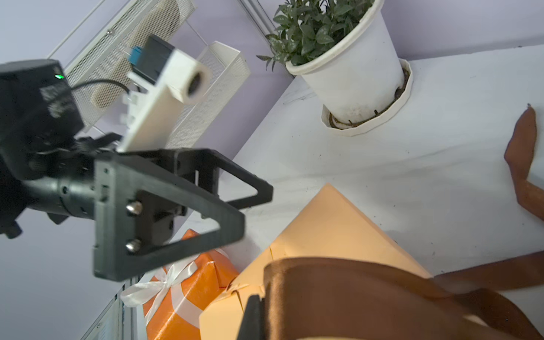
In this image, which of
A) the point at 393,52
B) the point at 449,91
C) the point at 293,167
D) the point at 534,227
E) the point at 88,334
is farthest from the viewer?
the point at 88,334

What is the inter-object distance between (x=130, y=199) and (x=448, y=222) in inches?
11.71

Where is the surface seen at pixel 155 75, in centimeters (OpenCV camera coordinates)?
(-8.5, -6.4, 17.8)

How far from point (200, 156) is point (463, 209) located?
275 mm

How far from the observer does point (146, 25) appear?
0.45 m

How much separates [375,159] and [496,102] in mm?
149

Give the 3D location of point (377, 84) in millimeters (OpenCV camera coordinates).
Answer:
(162, -124, 390)

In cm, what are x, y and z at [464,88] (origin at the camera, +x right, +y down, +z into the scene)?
(26.2, -10.4, 35.0)

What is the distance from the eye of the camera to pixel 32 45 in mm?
479

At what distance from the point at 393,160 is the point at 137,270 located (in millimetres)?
335

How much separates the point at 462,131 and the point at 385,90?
0.12 m

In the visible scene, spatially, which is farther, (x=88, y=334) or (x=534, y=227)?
(x=88, y=334)

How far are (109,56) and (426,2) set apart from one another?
533mm

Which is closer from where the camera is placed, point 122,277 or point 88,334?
point 122,277

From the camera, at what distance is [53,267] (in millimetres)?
572

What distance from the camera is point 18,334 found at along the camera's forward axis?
1.862ft

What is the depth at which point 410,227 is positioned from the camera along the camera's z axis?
0.29 meters

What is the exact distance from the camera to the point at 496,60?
1.126 feet

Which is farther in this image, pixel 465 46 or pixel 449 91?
pixel 465 46

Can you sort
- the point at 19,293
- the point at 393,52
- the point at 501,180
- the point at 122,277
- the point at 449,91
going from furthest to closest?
the point at 19,293, the point at 393,52, the point at 449,91, the point at 501,180, the point at 122,277

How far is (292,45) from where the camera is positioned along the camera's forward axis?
0.38 meters

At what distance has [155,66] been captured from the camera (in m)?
0.18

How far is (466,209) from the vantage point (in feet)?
0.87
